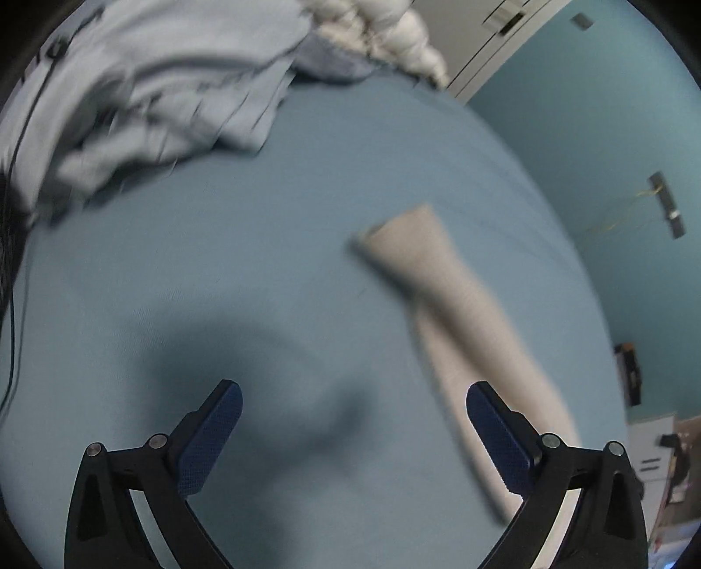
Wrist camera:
Which object lies further away from the lens, point 562,342 or point 368,444?
point 562,342
I want to know how far point 271,439 is from point 368,444. [mm] Digits only.
71
What distance separates point 339,254 from the camera? [mm] Digits only.
216
Of the two, point 271,439 and point 427,476, which is closest to the camera?
point 271,439
What is the distance between point 261,137 and point 427,476, measured point to point? [mm] Digits only.
337
From where this photo was taken, how far away is point 442,204? [mm] Digits only.
297
